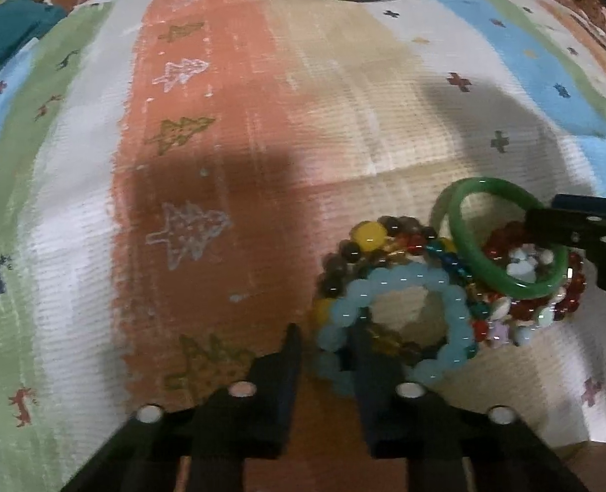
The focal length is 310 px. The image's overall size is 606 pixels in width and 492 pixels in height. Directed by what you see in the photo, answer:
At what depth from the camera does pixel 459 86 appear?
0.177 meters

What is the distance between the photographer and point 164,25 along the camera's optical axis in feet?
0.684

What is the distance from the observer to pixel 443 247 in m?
0.132

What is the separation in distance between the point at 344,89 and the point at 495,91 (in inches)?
4.79

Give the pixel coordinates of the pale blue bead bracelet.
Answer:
(424, 279)

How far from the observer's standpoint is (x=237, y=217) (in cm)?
14.1

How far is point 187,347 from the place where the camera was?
11.8cm

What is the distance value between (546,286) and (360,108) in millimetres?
141

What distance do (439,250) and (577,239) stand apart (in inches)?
2.75

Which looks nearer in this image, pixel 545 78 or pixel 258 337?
pixel 258 337

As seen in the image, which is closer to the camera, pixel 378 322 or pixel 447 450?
pixel 447 450

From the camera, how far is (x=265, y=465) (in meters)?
0.098

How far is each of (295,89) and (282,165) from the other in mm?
61

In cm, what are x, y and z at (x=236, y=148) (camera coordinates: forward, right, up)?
(15.5, -3.6, 5.2)

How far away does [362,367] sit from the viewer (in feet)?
0.286

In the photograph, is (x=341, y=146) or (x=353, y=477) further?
(x=341, y=146)

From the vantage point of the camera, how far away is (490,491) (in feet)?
0.131

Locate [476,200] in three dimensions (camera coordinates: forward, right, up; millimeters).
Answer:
(147, 94, 26)
